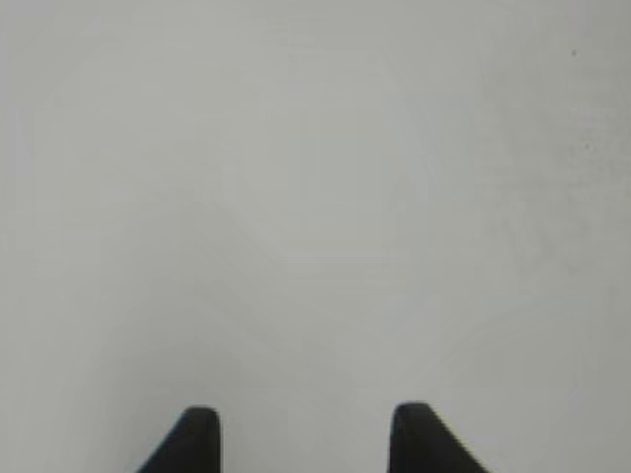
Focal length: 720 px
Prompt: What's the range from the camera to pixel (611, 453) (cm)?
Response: 35.0 centimetres.

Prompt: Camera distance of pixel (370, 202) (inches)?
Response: 17.6 inches.

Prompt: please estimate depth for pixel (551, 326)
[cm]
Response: 39.1 centimetres.

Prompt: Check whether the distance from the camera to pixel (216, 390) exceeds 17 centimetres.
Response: Yep.

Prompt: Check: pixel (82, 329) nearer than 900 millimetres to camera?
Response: Yep.

